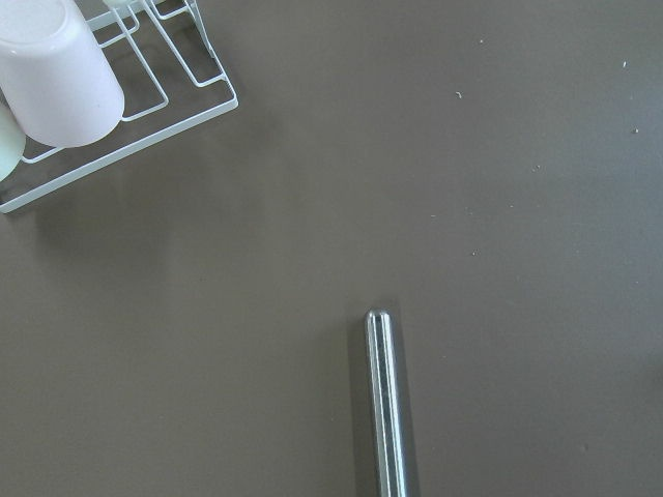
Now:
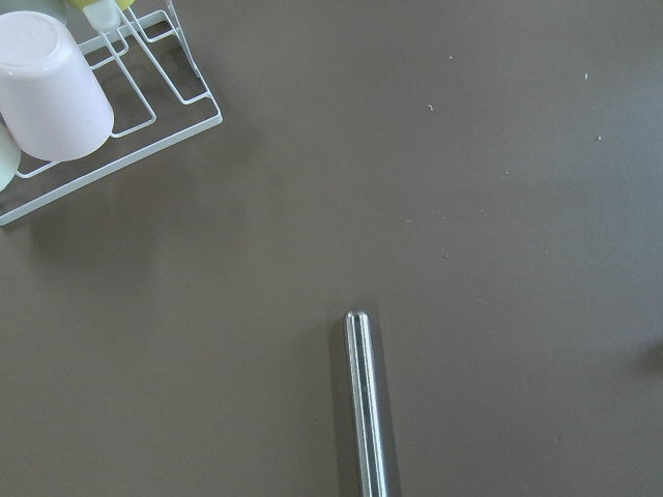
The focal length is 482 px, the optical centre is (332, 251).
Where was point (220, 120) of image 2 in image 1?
[235, 105]
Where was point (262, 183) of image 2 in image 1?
[280, 173]
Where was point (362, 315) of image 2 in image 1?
[383, 315]
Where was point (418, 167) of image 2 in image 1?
[444, 158]
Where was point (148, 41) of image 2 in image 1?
[161, 18]
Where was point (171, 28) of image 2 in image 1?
[185, 4]
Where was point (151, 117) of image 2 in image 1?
[163, 100]
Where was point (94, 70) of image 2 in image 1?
[104, 49]
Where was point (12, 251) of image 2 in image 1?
[17, 240]
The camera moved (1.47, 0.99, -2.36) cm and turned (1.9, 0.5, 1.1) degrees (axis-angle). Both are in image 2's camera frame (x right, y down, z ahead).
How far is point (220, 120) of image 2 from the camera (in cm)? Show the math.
Same point in image 1: (235, 105)
Lens distortion: small
With the camera's turn undone = (235, 105) rotated by (-1.9, -0.5, -1.1) degrees = (229, 124)
Parallax in x = 229 - 220 = 9 px, too small to triangulate
Depth ≈ 47.0 cm
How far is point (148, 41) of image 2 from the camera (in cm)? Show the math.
Same point in image 1: (161, 18)
Lens distortion: small
With the camera's turn undone = (161, 18) rotated by (-1.9, -0.5, -1.1) degrees = (155, 40)
Parallax in x = 155 - 148 = 7 px, too small to triangulate
Depth ≈ 48.1 cm
